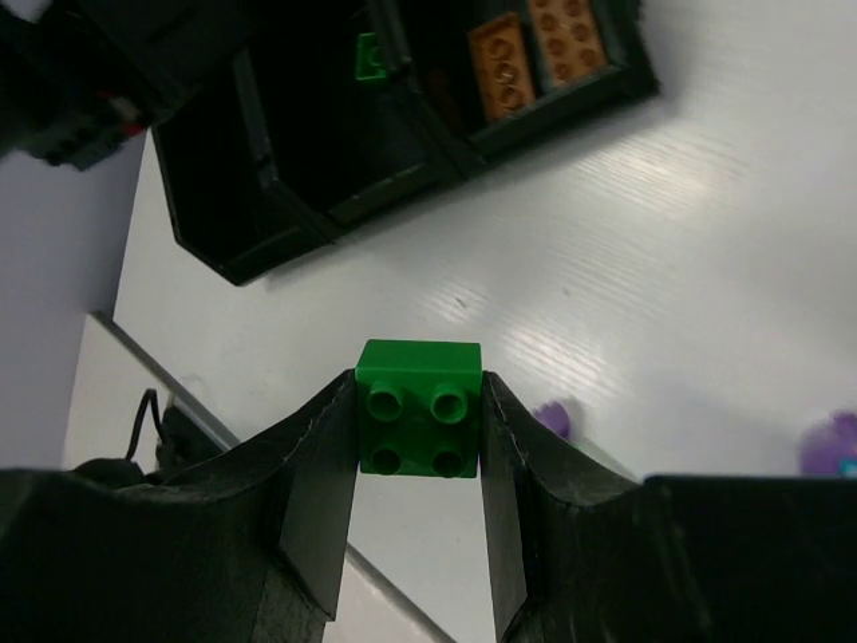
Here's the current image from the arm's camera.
Suppose a coordinate system puts the green lego brick at pixel (418, 387) at a lower x than the purple block at pixel (828, 445). Toward which image side, left or right, does x increase? right
Measuring the gap starting at the gripper and ending at the purple block at pixel (828, 445), which direction would the ruler point, from the camera's view, right or left? right
Suppose a depth sensor read the purple block at pixel (828, 445) as exactly as far away as the green lego brick at pixel (418, 387), and the reading for the green lego brick at pixel (418, 387) was accurate. Was the reading for the purple block at pixel (828, 445) too high or too low? too low
